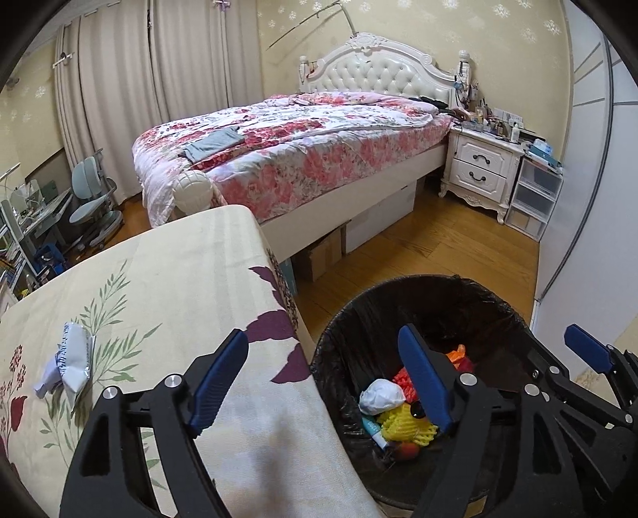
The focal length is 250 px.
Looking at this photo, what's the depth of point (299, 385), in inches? roughly 5.7in
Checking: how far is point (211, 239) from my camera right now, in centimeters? roughly 26.4cm
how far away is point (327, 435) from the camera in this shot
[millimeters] roughly 120mm
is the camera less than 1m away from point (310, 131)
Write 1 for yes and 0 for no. 1
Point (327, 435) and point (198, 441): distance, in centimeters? roughly 8.1cm
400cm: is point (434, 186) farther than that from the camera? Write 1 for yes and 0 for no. 0
